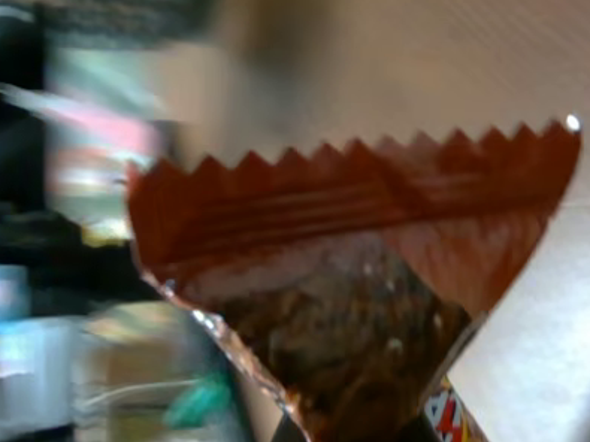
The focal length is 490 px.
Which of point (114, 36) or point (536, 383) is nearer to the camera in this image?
point (536, 383)

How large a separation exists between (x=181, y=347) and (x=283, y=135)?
0.26 metres

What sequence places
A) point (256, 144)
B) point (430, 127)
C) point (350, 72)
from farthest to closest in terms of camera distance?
point (256, 144) → point (350, 72) → point (430, 127)

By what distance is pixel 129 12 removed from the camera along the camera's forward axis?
0.42 metres

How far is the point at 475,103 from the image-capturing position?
0.18 metres

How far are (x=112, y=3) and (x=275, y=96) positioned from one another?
17.4 centimetres

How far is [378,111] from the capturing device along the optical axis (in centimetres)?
23.6

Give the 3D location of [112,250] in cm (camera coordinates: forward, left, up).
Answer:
(44.7, 16.0, -2.6)

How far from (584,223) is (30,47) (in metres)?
0.33

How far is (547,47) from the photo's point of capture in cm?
15.0

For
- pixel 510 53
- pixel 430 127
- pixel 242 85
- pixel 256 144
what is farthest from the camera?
pixel 242 85

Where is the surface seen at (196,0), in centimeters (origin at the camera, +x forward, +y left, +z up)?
(43.9, 8.7, 19.6)

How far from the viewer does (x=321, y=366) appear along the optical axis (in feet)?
0.22

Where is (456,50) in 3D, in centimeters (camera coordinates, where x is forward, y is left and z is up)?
(18.7, -6.5, 6.8)

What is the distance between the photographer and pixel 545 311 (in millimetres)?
152

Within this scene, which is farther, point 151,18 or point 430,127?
point 151,18

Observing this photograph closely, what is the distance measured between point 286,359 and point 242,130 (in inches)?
14.15

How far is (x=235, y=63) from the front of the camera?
431 mm

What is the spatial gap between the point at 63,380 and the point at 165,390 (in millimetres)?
94

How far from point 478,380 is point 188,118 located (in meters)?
0.48

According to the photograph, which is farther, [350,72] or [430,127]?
[350,72]

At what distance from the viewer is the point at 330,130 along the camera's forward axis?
278mm

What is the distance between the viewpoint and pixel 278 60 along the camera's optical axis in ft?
1.13
